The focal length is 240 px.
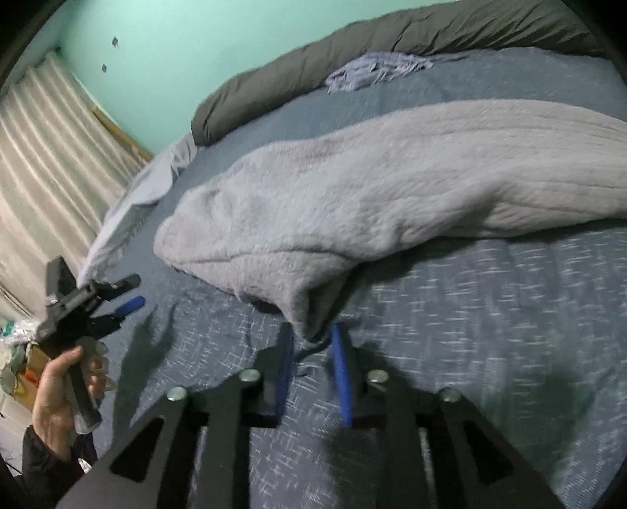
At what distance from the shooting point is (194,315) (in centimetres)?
25.5

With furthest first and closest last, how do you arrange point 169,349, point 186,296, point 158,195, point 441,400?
point 158,195 → point 186,296 → point 169,349 → point 441,400

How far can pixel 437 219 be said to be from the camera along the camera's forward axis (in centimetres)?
11.7

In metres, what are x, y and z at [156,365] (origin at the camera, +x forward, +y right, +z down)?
(0.239, -0.197, 0.123)

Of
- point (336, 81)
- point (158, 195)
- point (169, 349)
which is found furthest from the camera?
point (158, 195)

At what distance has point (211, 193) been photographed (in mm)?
312

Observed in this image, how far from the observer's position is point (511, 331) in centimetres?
9.5

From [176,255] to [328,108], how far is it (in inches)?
17.14

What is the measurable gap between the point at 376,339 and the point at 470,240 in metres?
0.092

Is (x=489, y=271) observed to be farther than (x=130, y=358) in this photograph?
No

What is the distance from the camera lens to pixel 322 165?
0.245 meters

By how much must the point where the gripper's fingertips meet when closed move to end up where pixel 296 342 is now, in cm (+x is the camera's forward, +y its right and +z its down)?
(3.7, -1.3, 1.7)

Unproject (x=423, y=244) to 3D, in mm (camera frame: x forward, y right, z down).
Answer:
(158, 79, -17)

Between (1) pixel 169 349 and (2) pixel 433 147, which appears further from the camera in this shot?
(1) pixel 169 349

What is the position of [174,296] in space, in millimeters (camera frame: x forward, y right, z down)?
(302, -199, 40)

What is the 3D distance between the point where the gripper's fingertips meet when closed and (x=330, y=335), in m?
0.031

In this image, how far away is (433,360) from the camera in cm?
11.5

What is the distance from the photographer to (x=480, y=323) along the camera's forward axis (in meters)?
0.109

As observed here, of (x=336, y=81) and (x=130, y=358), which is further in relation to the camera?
(x=336, y=81)

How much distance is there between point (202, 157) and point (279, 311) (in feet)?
3.285

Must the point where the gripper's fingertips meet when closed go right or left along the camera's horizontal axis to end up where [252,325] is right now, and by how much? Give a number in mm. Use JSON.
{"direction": "left", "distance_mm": 54}

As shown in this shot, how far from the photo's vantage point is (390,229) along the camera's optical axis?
0.128 m

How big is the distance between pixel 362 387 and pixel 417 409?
0.069 ft

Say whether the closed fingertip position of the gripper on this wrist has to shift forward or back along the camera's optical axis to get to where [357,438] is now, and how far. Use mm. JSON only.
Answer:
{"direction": "back", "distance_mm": 21}

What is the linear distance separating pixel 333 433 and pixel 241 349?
109 millimetres

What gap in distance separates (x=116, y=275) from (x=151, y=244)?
0.281m

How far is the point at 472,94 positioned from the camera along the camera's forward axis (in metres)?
0.232
